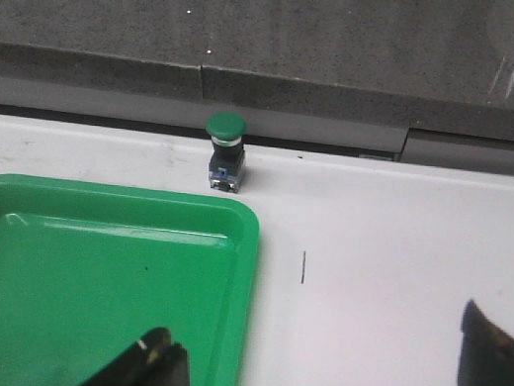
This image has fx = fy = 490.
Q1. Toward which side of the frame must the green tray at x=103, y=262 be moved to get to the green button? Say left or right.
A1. right

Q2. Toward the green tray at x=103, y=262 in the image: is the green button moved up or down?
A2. down

